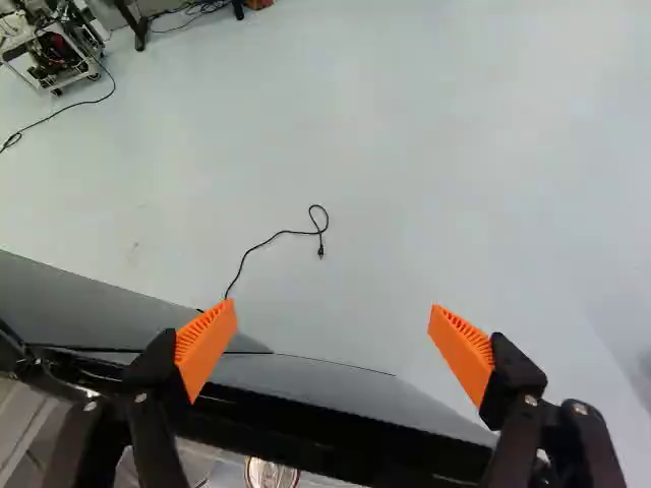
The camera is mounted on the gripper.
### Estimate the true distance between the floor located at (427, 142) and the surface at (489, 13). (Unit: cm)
140

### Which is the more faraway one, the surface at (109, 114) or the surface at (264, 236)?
surface at (109, 114)

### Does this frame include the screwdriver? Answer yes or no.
No.

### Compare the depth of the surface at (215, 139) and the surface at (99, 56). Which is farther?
surface at (99, 56)

